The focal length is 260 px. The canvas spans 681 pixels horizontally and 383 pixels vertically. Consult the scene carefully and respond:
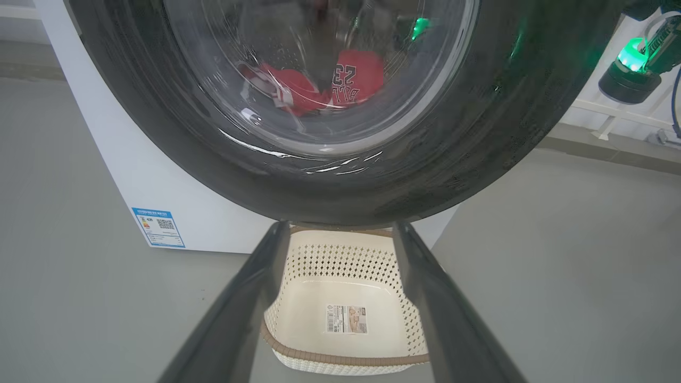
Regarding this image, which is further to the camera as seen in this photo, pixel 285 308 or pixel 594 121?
pixel 594 121

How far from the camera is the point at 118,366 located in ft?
1.32

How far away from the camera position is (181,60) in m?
0.30

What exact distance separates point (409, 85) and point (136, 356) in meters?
0.60

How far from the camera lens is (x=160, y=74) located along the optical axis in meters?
0.29

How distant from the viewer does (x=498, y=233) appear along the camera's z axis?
2.601 ft

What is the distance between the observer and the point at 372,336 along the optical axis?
19.85 inches

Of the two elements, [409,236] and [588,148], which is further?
[588,148]

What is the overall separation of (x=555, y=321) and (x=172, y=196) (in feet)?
2.83

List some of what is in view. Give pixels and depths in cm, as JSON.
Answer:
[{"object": "clothes", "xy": [301, 93], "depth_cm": 40.6}]

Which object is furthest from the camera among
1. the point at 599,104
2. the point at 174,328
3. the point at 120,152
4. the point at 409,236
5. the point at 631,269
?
the point at 599,104

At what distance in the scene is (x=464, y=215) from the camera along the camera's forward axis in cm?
83.0

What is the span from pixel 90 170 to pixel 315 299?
0.72 metres

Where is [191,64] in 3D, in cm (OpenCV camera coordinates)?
(-18.6, -17.8, 31.4)

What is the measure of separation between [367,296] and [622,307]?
2.309ft

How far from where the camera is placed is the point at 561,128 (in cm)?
141.4

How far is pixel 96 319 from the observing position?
0.45m

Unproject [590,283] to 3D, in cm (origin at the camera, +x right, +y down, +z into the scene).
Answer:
(70.4, 21.7, 70.1)
